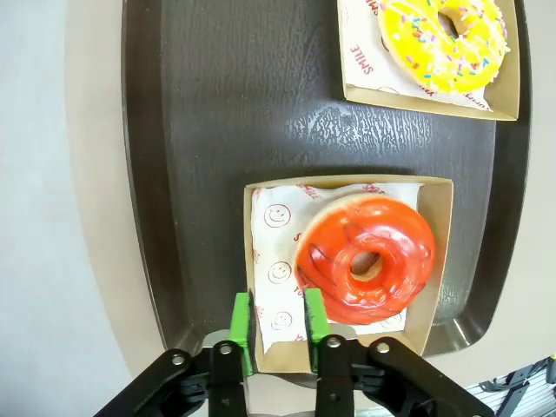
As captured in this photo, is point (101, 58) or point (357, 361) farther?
point (101, 58)

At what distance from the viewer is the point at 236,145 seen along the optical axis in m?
0.21

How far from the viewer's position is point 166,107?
19.9 cm

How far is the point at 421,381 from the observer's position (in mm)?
75

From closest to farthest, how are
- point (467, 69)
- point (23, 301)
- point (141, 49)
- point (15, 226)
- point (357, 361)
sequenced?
1. point (357, 361)
2. point (467, 69)
3. point (141, 49)
4. point (15, 226)
5. point (23, 301)

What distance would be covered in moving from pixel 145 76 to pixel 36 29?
0.14 metres

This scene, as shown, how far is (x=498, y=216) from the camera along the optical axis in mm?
213

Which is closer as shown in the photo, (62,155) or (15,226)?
(62,155)

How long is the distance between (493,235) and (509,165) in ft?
0.20

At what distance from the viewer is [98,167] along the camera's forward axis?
21.4cm

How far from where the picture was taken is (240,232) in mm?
226

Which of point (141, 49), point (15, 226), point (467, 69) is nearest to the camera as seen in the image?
point (467, 69)

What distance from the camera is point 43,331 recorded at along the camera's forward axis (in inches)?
11.12

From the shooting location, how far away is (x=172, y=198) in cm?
21.9

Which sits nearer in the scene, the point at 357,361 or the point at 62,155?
the point at 357,361

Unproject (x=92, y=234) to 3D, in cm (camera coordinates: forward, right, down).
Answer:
(23.0, -15.3, 1.8)

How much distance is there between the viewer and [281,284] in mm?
223

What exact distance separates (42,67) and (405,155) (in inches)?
11.80

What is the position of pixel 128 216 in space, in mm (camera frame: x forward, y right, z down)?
(226, -116, 3)

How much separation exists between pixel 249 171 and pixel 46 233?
205 millimetres

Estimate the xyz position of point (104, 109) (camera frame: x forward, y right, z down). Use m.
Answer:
(0.201, -0.128, -0.076)

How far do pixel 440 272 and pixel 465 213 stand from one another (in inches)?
2.30

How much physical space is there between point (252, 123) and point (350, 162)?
7.1 cm
